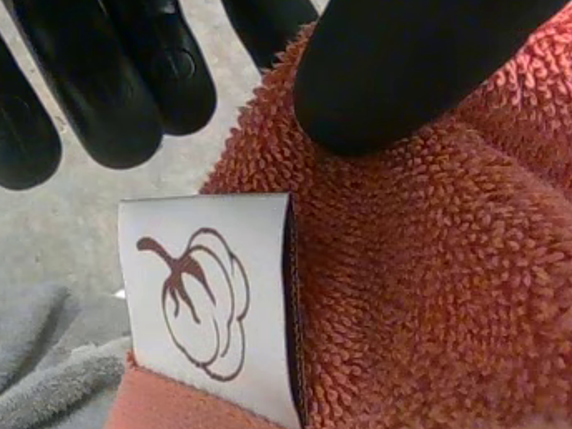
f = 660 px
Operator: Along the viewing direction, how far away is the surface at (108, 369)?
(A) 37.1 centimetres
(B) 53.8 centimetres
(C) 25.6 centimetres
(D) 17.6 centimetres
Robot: A
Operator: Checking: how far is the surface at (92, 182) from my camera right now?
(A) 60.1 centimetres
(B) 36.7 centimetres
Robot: A
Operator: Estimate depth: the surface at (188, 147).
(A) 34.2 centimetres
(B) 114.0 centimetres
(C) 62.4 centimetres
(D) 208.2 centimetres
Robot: C
